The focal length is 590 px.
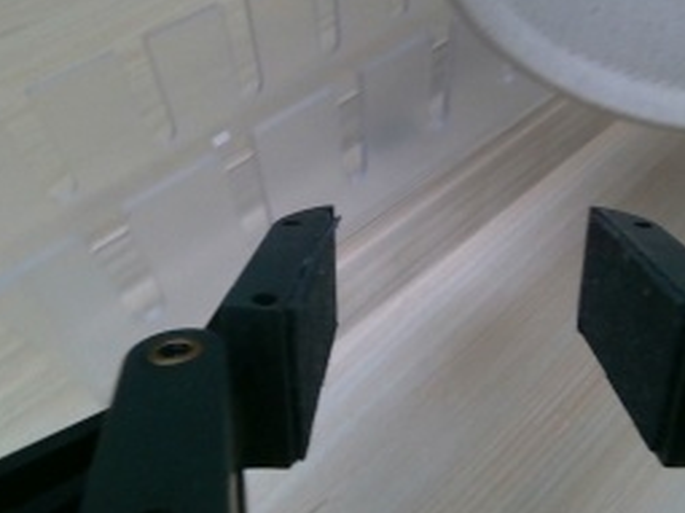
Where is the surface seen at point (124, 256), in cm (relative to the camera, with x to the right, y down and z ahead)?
(-5.6, 0.0, 16.1)

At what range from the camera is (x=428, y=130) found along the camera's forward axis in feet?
0.695

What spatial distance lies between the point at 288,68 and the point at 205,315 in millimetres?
108

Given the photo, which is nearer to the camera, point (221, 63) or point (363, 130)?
point (363, 130)

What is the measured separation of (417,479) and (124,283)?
0.325 feet

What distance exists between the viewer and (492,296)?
201mm

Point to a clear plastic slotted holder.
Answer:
(256,135)

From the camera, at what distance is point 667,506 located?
154mm

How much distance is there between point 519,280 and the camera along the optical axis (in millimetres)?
204

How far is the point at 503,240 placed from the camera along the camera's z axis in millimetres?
215

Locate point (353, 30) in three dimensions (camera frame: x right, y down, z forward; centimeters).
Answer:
(0.5, -9.6, 25.0)

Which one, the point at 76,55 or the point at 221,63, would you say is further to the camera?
the point at 76,55

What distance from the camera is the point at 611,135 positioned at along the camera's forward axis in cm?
23.9

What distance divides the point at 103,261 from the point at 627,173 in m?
0.193

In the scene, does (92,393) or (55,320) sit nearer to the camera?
(55,320)

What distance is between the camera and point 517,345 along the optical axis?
0.190 metres

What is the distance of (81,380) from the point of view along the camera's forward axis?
18.1cm

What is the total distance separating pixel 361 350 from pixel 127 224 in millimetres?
83
